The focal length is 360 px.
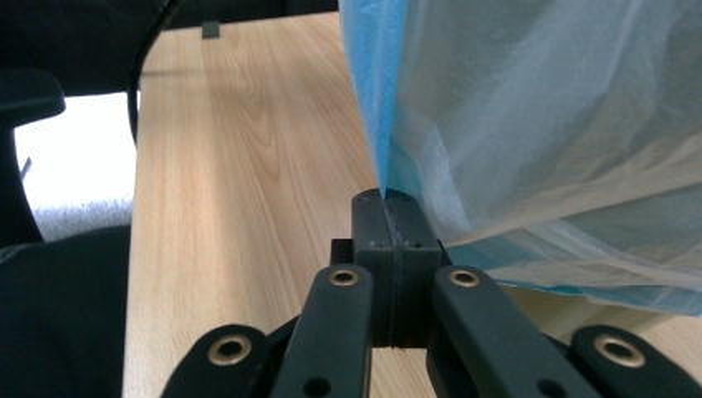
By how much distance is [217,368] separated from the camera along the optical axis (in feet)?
0.17

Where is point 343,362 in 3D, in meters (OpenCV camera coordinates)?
(-0.001, 0.023, 0.050)

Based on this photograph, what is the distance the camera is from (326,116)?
32.2 cm

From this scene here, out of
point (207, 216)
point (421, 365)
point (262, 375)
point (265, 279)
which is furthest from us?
point (207, 216)

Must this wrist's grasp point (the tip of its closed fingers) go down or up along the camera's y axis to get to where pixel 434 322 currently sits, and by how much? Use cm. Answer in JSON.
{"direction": "down", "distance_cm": 2.0}

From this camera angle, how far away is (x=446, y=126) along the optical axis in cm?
10.3

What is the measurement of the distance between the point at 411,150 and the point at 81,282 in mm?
293

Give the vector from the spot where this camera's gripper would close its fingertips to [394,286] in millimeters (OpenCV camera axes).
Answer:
(1, 13, -33)

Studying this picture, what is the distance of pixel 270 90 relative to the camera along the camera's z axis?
35.1 centimetres

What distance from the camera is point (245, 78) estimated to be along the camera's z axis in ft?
1.21

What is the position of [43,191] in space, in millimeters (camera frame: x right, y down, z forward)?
(-997, -23, 1163)

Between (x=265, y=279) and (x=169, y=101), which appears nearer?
(x=265, y=279)

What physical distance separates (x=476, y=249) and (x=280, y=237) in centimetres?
13.6

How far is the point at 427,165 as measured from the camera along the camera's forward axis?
0.372ft

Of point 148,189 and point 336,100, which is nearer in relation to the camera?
point 148,189

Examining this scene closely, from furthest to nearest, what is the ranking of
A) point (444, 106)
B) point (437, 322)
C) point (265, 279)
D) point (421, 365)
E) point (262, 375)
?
point (265, 279) > point (421, 365) > point (444, 106) > point (437, 322) > point (262, 375)

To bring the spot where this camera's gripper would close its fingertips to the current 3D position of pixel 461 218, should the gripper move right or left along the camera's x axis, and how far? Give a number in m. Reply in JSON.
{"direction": "right", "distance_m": 0.026}

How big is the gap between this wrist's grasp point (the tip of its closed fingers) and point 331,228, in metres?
0.12

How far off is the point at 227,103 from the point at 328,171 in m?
0.14

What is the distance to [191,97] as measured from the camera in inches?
13.45

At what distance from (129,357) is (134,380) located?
0.50 inches

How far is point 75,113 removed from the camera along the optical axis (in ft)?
4.73

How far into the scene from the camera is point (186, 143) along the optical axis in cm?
29.4

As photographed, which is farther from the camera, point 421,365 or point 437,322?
point 421,365

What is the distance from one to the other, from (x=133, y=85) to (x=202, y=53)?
0.08 meters

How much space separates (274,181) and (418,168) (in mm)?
167

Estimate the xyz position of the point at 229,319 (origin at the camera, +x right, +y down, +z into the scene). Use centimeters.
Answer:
(-6.5, 6.5, 19.2)
